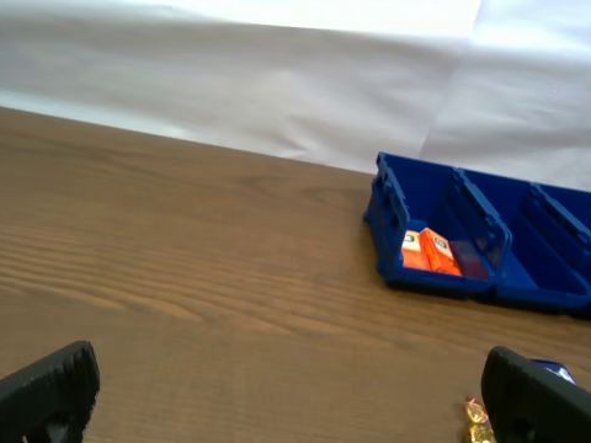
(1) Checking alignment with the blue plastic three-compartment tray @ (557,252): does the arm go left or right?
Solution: right
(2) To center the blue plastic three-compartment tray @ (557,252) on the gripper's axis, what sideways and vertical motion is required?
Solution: right by 27.3 centimetres, down by 14.3 centimetres
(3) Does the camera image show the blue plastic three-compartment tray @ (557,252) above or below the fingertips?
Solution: above
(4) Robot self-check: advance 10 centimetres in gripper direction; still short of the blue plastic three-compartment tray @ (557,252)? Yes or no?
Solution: yes
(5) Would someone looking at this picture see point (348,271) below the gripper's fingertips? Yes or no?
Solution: no
